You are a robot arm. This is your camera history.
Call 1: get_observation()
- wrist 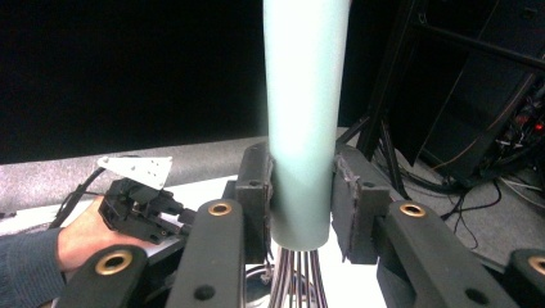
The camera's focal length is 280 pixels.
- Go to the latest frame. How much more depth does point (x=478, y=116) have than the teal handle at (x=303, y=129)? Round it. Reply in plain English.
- Point (x=478, y=116) is 121 centimeters farther back.
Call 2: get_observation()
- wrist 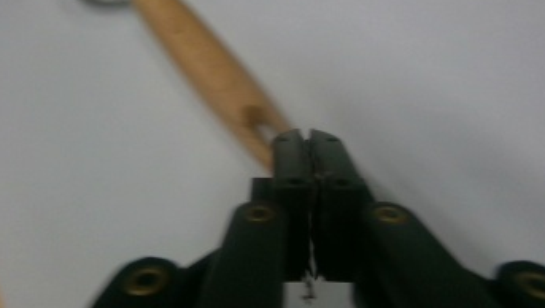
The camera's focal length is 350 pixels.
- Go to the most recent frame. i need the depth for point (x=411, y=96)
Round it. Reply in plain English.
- Its depth is about 14 centimeters.
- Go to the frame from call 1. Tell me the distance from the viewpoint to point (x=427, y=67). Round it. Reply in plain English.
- It's 128 centimeters away.
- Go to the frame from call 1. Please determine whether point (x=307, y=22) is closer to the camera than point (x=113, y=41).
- yes
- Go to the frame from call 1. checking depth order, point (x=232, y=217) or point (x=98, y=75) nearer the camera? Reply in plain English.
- Point (x=232, y=217) is closer.
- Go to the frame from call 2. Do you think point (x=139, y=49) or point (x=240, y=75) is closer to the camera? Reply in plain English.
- Point (x=240, y=75) sits closer.
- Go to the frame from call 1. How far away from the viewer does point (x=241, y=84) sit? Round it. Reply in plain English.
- It's roughly 135 centimeters from the lens.
